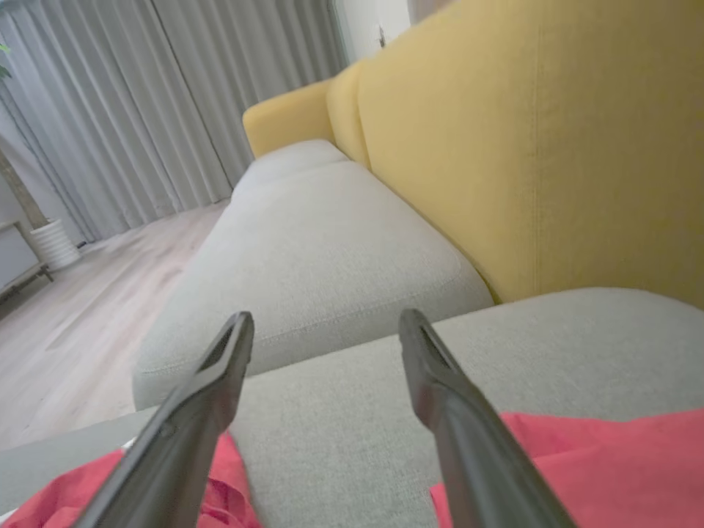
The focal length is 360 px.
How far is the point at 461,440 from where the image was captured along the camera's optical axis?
0.223 ft

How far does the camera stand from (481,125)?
0.48 metres

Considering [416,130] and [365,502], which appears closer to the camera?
[365,502]

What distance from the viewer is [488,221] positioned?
52.1 cm

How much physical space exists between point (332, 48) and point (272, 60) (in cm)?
51.4

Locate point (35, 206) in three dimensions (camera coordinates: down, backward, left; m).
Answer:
(-0.471, -2.680, 2.521)

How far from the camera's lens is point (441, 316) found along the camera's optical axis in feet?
1.63

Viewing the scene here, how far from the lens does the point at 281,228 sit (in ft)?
2.61

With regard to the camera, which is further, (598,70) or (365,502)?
(598,70)

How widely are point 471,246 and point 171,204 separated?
350.5cm

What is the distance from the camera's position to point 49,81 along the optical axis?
290.8 centimetres

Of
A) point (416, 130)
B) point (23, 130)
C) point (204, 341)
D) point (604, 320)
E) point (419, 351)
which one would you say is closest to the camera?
point (419, 351)

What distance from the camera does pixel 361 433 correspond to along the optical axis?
0.26m

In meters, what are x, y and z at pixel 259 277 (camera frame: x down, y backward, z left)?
(0.023, -0.600, 0.156)

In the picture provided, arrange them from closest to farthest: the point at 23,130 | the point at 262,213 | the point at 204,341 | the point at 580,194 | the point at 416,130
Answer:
the point at 580,194 < the point at 204,341 < the point at 416,130 < the point at 262,213 < the point at 23,130

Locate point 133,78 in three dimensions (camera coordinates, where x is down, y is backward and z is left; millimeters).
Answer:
(-1575, -3008, 1847)

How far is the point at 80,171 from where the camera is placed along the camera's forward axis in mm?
3193

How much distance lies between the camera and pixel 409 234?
636 mm

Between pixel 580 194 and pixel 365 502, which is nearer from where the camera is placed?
pixel 365 502

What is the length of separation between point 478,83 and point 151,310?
5.062ft

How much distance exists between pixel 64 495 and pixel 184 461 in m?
0.29

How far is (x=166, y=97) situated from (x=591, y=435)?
12.158 ft

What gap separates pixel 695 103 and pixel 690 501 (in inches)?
16.28
